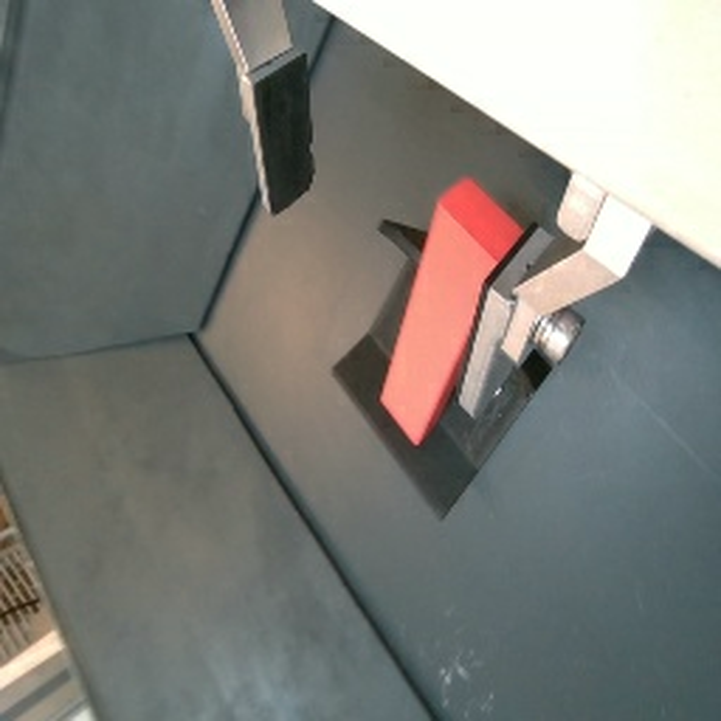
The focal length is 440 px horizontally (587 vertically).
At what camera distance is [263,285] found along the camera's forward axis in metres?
0.426

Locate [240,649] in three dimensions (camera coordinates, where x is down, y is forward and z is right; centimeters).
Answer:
(18.6, 37.5, -9.6)

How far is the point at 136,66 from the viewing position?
361 mm

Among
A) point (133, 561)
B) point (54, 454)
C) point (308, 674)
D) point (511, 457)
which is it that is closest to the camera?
point (511, 457)

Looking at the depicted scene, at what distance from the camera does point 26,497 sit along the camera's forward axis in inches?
16.37

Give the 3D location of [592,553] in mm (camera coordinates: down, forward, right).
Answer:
(99, 297, 164)

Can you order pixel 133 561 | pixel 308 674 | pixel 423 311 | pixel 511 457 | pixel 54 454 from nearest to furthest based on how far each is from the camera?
1. pixel 423 311
2. pixel 511 457
3. pixel 308 674
4. pixel 133 561
5. pixel 54 454

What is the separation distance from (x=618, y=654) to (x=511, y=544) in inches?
3.28

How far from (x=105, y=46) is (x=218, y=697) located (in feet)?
1.351

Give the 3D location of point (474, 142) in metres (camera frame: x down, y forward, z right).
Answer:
(-0.118, 0.316, 0.088)

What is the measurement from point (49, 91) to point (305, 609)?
0.397m

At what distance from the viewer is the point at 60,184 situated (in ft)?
1.302

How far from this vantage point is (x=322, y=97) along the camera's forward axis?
37.5cm

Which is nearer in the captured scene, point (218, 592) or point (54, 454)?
point (218, 592)

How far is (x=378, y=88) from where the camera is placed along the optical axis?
34.9cm

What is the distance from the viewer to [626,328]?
10.92 inches

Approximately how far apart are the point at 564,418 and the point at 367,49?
0.854 ft

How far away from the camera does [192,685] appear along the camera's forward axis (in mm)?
365

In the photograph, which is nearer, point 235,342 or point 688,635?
point 688,635

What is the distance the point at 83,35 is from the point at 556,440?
1.418 feet

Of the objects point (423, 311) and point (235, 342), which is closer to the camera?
point (423, 311)

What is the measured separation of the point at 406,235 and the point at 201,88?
0.216 meters

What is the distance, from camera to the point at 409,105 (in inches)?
13.29
